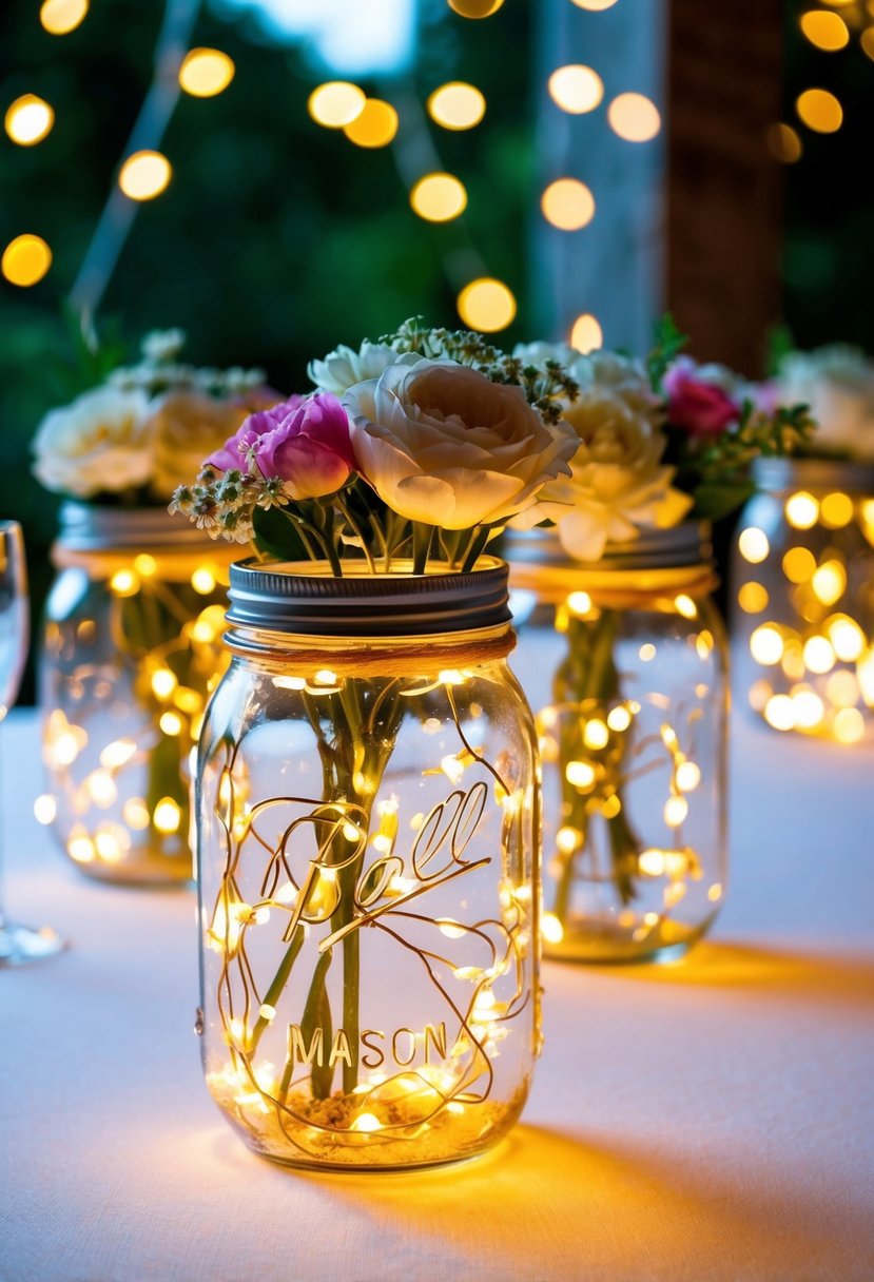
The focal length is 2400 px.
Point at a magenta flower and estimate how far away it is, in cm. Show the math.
Position in the image: (293, 446)
Edges: (210, 457), (350, 445)
Span in pixels = √((350 − 210)² + (457 − 445)²) = 141 px
True span ≈ 3.7 cm
Depth = focal length × true span / span in pixels = 2400 × 3.7 / 141 = 63.0 cm
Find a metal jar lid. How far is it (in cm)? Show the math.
Position in the image: (368, 600)
Edges: (230, 598), (506, 600)
Span in pixels = √((506 − 230)² + (600 − 598)²) = 276 px
True span ≈ 7.5 cm
Depth = focal length × true span / span in pixels = 2400 × 7.5 / 276 = 65.2 cm
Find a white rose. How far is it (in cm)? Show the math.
Position in the image: (451, 444)
Edges: (349, 415), (566, 472)
Span in pixels = √((566 − 349)² + (472 − 415)²) = 224 px
True span ≈ 6.0 cm
Depth = focal length × true span / span in pixels = 2400 × 6.0 / 224 = 64.3 cm
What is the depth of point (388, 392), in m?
0.638
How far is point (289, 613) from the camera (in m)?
0.657
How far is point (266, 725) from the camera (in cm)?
68.3
